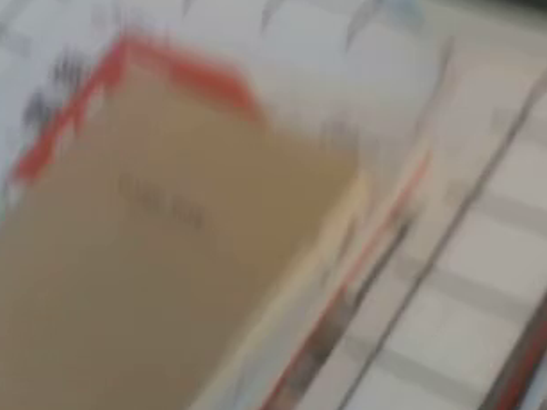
[INFO] measured depth of pixel (x=533, y=389): 36.9 cm
[INFO] pixel (x=104, y=323) camera depth: 42.8 cm
[INFO] farther from lens, pixel (x=143, y=254) or pixel (x=280, y=57): Pixel (x=280, y=57)
[INFO] estimated depth of pixel (x=195, y=147): 46.6 cm
[INFO] distance from camera to pixel (x=84, y=221): 46.4 cm
